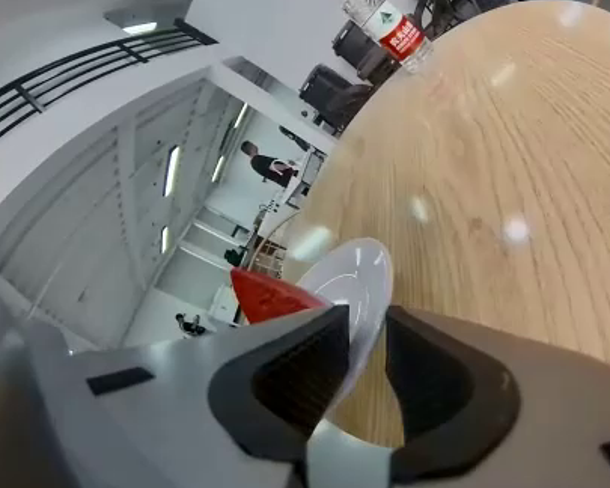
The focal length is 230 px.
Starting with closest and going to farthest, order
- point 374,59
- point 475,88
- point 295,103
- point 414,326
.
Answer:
point 414,326
point 475,88
point 374,59
point 295,103

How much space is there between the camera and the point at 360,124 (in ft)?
1.34

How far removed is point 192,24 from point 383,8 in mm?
4434

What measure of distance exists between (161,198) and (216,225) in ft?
5.25

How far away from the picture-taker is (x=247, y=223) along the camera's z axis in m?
5.51

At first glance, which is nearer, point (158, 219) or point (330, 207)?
point (330, 207)

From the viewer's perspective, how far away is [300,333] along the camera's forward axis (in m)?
0.09

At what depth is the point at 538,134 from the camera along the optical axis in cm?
8.2

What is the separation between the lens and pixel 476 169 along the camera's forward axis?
125 millimetres

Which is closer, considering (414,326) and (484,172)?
(414,326)

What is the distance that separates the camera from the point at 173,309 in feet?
16.85

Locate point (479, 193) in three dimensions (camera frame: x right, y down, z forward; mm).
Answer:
(114, -30, 118)

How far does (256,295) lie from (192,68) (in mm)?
3324

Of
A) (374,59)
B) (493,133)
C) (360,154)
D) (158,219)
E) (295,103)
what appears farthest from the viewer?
(158,219)

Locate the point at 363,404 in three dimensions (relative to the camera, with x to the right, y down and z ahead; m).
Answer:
(0.034, 0.114, 0.145)

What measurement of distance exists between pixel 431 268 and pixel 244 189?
211.54 inches

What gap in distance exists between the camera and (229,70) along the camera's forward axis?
2.57 metres

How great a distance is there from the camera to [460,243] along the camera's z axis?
0.12 meters

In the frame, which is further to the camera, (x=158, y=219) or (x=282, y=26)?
(x=158, y=219)

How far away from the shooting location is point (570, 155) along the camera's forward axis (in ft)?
0.20

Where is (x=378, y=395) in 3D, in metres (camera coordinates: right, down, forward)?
(0.043, 0.103, 0.138)

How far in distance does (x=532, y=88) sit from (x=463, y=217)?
12.0cm

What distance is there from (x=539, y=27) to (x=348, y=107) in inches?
77.37
